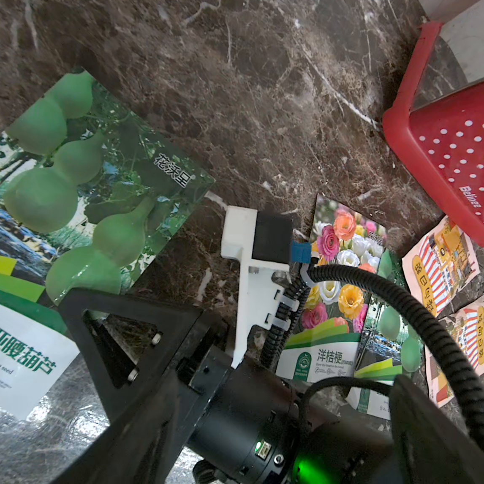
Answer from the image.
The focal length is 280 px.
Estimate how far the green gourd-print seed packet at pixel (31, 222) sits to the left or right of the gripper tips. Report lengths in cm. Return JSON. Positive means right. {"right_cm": -15}
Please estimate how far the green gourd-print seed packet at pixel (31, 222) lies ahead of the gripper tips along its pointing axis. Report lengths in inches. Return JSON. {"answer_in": 4}
